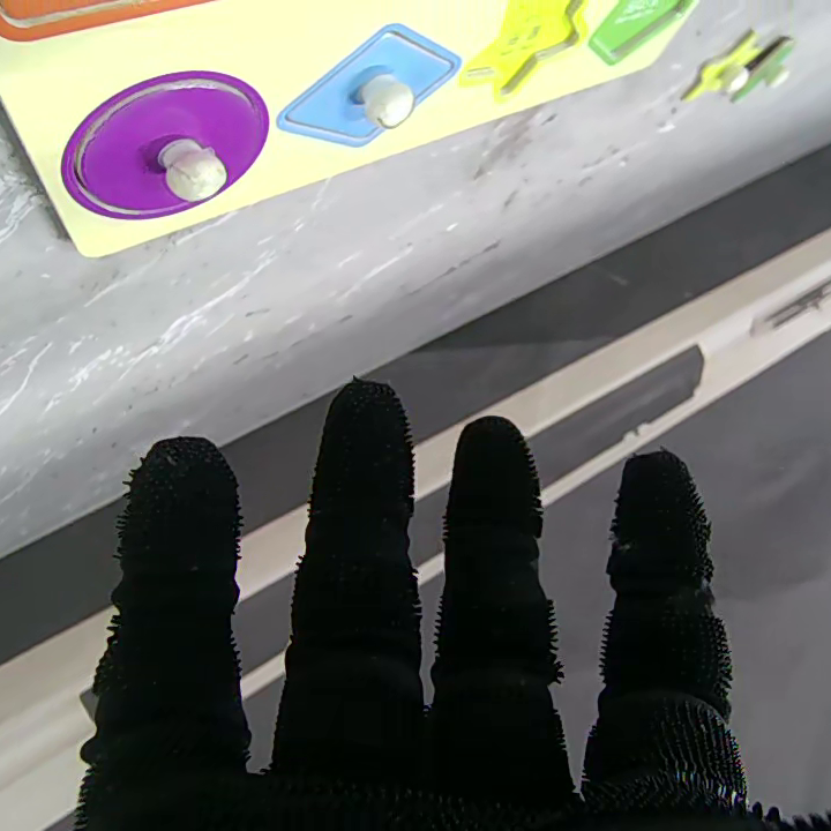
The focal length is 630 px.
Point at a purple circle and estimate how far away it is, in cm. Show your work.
Position in the image: (186, 105)
Opposite edges: (64, 179), (267, 111)
Apparent span = √((267 - 64)² + (179 - 111)²) = 214 px
Real span ≈ 4.8 cm
Depth = focal length × real span / apparent span = 630 × 4.8 / 214 = 14.1 cm
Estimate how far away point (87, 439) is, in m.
0.307
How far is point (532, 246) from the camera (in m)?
0.446
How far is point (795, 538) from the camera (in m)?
0.654
